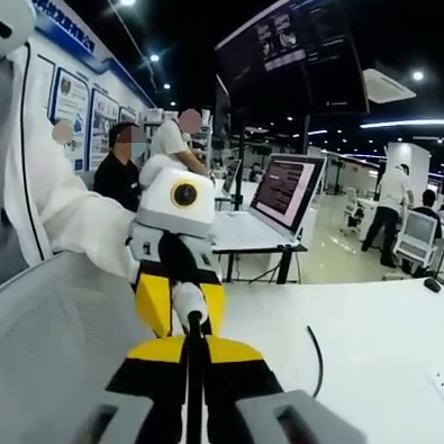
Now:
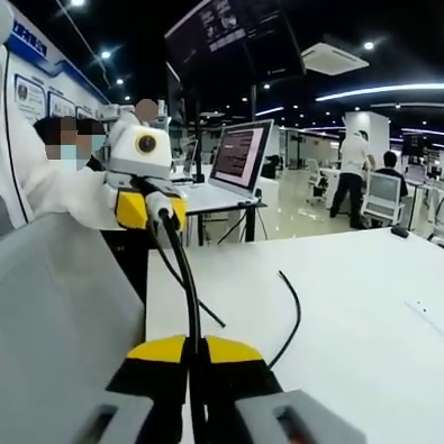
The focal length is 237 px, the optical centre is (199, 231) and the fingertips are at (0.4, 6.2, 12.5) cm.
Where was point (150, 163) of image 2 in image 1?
[186, 218]
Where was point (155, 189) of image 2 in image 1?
[189, 259]
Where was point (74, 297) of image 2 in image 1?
[88, 331]
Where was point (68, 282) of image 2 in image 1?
[82, 318]
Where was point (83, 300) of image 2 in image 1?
[97, 333]
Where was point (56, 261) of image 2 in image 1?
[73, 299]
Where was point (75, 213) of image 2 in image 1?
[94, 257]
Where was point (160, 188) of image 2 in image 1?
[194, 256]
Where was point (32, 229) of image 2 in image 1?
[44, 271]
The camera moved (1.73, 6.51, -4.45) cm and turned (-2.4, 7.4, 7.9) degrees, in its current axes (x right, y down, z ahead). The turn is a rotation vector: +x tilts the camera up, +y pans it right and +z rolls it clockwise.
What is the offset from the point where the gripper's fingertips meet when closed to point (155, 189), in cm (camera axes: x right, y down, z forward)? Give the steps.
Same point in image 1: (189, 259)
Lens distortion: small
With the camera's turn undone = (189, 259) rotated by (2.4, -7.4, -7.9) degrees = (162, 253)
Disparity in y = 253 − 189 = 64 px
Pixels from centre = 253 − 231 = 22 px
Depth = (focal length × move down − pixels from centre × move ahead) / disparity = (237 × 6.51 − 22 × (-4.45)) / 64 = (1542.87 − (-97.9)) / 64 = 1640.77 / 64 = 25.6 cm
Right of the camera ≈ -4.9 cm
Down from the camera ≈ -4.6 cm
From the fingertips = (right, down, depth) − fingertips = (-4.9, -4.6, 25.6) − (0.4, 6.2, 12.5) = (-5.3, -10.8, 13.1) cm
Is that point where the fingertips would close? no
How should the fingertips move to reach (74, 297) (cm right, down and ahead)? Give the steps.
Same point in image 1: (88, 331)
Lens distortion: too large to triangulate
Depth ≈ 28.8 cm
Right of the camera ≈ -17.4 cm
Down from the camera ≈ 9.2 cm
From the fingertips = (right, down, depth) − fingertips = (-17.4, 9.2, 28.8) − (0.4, 6.2, 12.5) = (-17.8, 3.0, 16.3) cm
Is that point where the fingertips would close? no
